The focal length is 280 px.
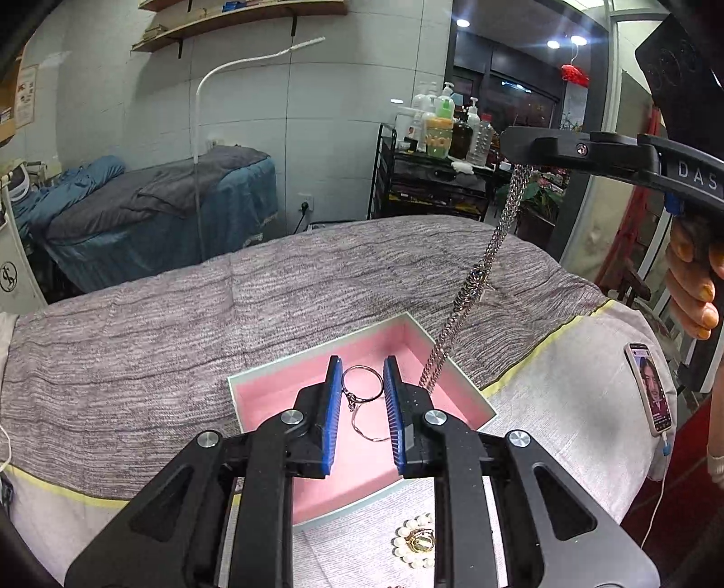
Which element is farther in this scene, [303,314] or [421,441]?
[303,314]

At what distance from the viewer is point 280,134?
3.928 ft

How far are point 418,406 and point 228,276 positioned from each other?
41.6 cm

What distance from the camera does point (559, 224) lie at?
58.07 inches

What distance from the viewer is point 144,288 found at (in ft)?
1.258

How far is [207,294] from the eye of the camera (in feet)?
1.271

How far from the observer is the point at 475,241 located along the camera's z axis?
0.529 m

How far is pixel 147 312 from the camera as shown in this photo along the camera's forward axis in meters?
0.338

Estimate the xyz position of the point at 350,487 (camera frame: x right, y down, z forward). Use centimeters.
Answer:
(-1.0, 17.0, 19.9)

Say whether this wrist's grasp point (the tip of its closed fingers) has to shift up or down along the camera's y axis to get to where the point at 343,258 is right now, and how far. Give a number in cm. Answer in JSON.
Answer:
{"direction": "up", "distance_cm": 9.3}

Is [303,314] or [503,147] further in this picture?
[303,314]

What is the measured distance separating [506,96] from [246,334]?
16.346 feet

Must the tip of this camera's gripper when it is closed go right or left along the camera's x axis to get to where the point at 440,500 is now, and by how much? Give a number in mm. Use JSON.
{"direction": "right", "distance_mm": 20}

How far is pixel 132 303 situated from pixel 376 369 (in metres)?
0.412

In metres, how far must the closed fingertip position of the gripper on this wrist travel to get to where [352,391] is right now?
0.161

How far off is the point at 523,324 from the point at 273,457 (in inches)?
15.61

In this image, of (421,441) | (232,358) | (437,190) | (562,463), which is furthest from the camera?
(437,190)

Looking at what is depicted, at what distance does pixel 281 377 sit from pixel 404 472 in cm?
21.6

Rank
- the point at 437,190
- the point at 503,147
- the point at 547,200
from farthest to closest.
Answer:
the point at 547,200 → the point at 437,190 → the point at 503,147

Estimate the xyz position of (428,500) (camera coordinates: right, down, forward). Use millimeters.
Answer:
(58, 179, 185)

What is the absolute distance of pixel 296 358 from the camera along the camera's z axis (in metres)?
0.256

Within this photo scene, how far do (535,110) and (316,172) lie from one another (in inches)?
174.31

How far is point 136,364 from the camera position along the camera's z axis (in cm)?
27.0

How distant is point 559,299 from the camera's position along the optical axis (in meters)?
0.427

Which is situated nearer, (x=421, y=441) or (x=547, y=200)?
(x=421, y=441)

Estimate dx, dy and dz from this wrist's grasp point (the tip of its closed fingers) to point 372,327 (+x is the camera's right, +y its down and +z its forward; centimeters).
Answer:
(1.2, 0.2, 15.5)

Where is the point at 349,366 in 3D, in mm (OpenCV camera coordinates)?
(-13, 82, 301)
